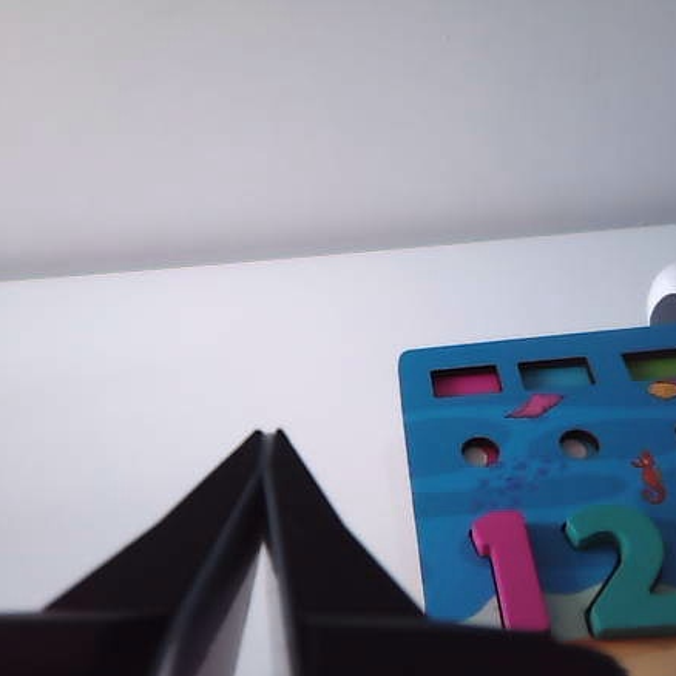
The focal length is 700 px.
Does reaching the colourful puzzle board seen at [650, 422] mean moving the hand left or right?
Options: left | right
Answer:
right
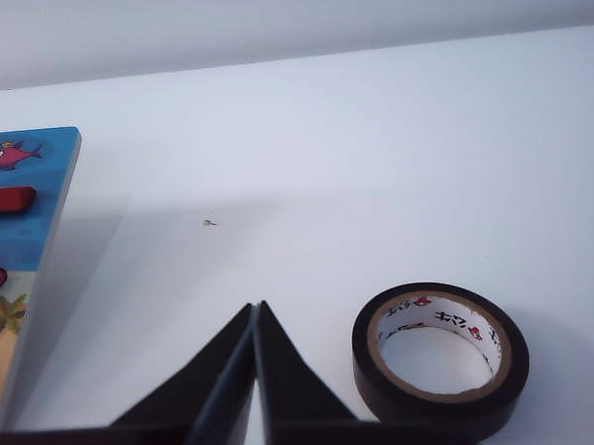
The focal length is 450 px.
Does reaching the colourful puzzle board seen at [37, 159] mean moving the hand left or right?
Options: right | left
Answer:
left
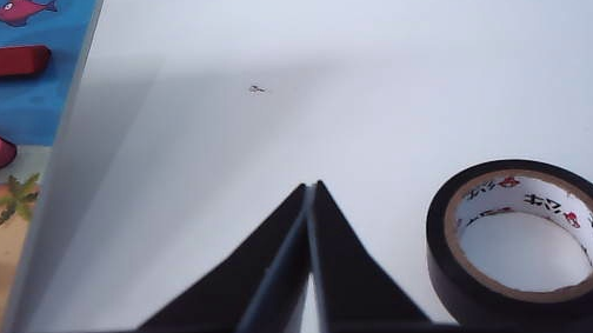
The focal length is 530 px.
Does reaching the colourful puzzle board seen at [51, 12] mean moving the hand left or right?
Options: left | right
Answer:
left
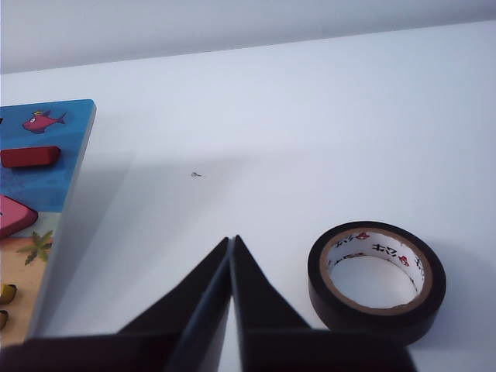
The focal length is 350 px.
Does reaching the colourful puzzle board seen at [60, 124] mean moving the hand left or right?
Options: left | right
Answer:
left
